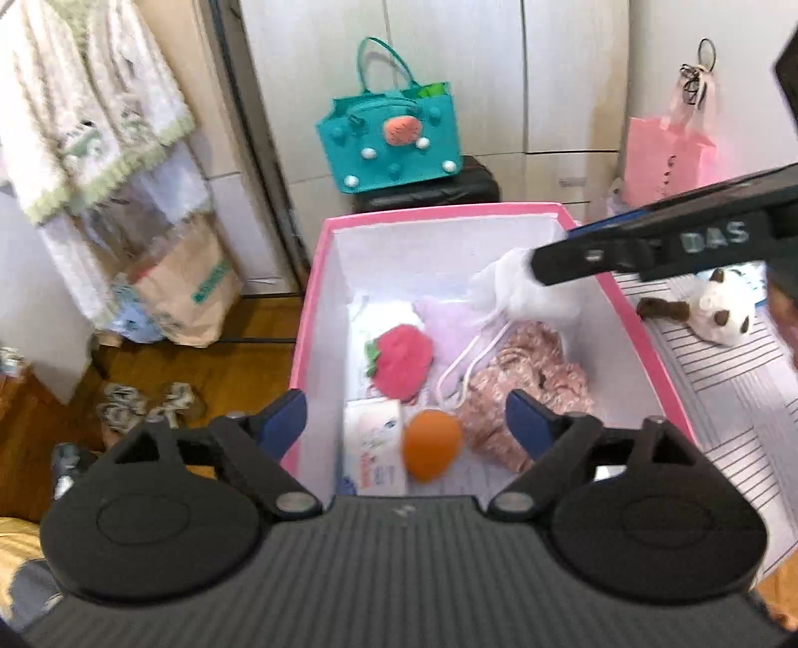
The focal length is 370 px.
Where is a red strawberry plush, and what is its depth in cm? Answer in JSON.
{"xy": [400, 356], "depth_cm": 28.1}
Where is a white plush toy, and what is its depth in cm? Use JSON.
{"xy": [718, 311], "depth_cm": 26.7}
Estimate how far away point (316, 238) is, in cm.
115.3
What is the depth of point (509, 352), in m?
0.270
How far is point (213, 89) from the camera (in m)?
0.870
